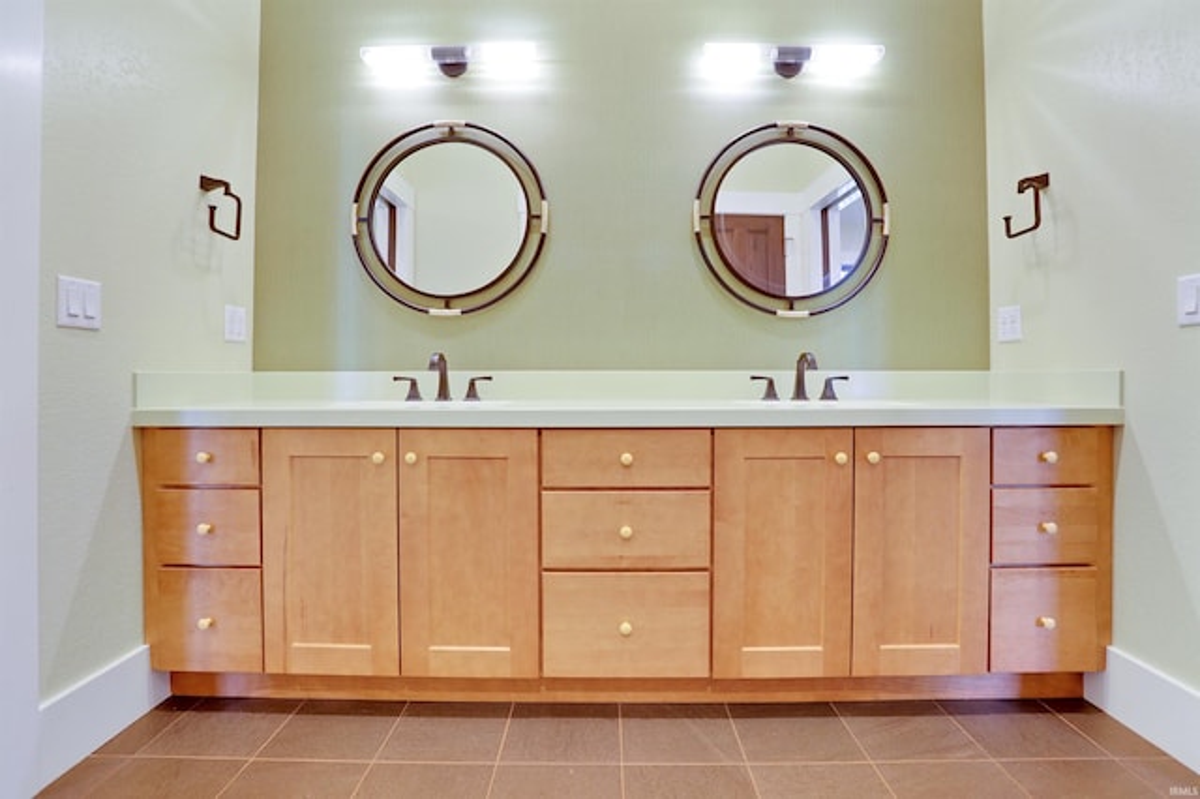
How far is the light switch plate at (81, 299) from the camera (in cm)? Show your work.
Edges: (78, 277), (78, 328)
Actual size ≈ 11.9 cm
Apparent size = 328 − 277 = 51 px
Focal length ≈ 580 px
Distance = focal length × actual size / apparent size = 580 × 11.9 / 51 = 135.3 cm
